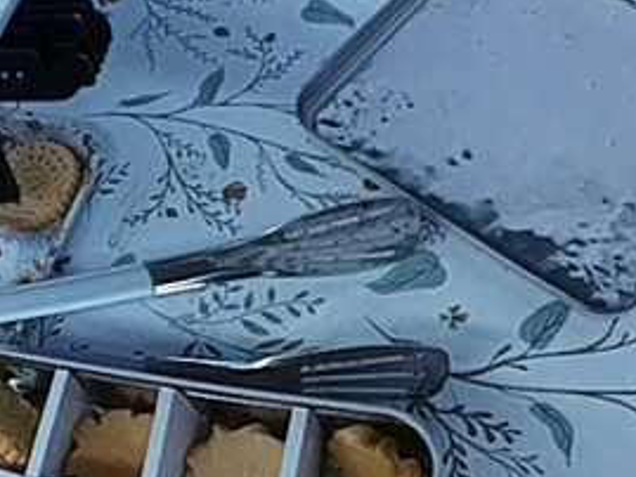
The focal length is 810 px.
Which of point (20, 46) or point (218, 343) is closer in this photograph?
point (20, 46)

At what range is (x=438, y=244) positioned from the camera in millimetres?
344

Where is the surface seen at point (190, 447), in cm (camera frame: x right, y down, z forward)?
(-4.4, 7.5, 27.9)

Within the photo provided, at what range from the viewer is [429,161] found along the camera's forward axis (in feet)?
1.191

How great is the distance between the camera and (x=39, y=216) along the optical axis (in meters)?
0.355

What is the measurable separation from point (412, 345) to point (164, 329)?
104 millimetres

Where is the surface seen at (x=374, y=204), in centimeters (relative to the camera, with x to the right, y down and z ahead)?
(2.5, -1.5, 35.6)

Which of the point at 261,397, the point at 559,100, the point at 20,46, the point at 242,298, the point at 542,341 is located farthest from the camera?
the point at 559,100

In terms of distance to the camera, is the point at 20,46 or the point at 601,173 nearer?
the point at 20,46

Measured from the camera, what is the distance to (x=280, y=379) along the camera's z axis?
0.945 feet

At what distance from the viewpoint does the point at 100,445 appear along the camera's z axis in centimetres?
28.3

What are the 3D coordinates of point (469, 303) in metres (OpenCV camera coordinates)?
(0.062, 0.027, 0.329)

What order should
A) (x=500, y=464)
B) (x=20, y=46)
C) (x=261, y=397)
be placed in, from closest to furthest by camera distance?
(x=20, y=46) → (x=261, y=397) → (x=500, y=464)

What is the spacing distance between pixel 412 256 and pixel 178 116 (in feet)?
0.455

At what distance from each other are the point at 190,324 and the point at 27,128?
0.449 ft

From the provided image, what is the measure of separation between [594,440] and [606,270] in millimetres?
74

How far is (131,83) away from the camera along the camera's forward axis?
40.8 cm

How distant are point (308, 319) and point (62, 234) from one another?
120 millimetres

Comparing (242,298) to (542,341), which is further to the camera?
(242,298)

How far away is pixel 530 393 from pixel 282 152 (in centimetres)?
15.8

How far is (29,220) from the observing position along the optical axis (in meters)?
0.355

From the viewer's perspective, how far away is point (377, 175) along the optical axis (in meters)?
0.363

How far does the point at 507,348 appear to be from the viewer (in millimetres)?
317
